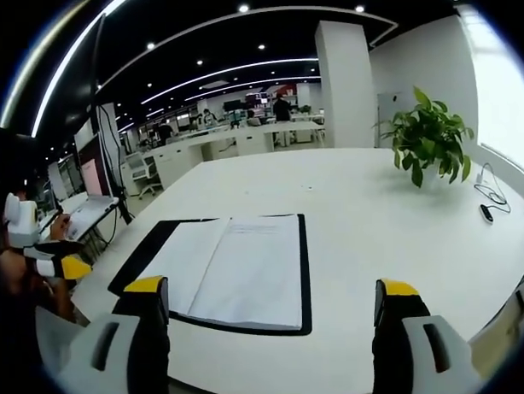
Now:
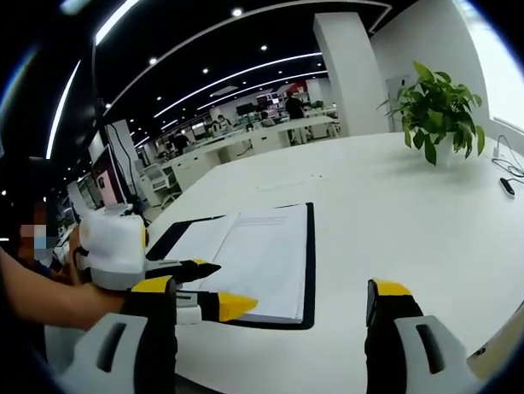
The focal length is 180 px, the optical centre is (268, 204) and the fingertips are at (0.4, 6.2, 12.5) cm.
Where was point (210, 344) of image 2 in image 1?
[206, 349]
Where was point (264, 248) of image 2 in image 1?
[258, 257]
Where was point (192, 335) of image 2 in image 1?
[187, 340]
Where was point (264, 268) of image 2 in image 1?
[260, 277]
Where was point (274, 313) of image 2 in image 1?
[272, 321]
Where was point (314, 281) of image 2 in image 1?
[309, 291]
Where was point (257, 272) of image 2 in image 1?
[253, 280]
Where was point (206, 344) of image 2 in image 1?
[203, 349]
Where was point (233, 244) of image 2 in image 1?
[226, 251]
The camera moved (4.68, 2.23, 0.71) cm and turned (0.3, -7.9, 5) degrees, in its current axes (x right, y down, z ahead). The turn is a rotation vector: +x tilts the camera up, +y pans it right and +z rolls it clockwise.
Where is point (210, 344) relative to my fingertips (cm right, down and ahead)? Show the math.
Match in image 1: (206, 349)
Lens distortion: too large to triangulate
Estimated depth ≈ 19.1 cm
Right of the camera ≈ -8.4 cm
Down from the camera ≈ 20.2 cm
From the fingertips = (right, down, depth) - fingertips = (-8.4, 20.2, 19.1) - (0.4, 6.2, 12.5) = (-8.8, 14.0, 6.6) cm
Between the fingers? no
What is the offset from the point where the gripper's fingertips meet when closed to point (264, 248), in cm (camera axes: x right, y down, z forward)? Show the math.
Match in image 1: (258, 257)
Lens distortion: small
With the camera's turn undone = (258, 257) rotated by (-0.3, 7.9, -5) degrees = (288, 258)
Disparity in x = 288 - 264 = 24 px
Pixels from centre = 288 - 268 = 20 px
Depth = (focal length × move right - pixels from centre × move ahead) / disparity = (180 × 4.68 - 20 × 0.71) / 24 = (842.4 - 14.2) / 24 = 828.2 / 24 = 34.5 cm
Right of the camera ≈ -0.8 cm
Down from the camera ≈ 8.6 cm
From the fingertips = (right, down, depth) - fingertips = (-0.8, 8.6, 34.5) - (0.4, 6.2, 12.5) = (-1.2, 2.4, 22.0) cm
Between the fingers? no
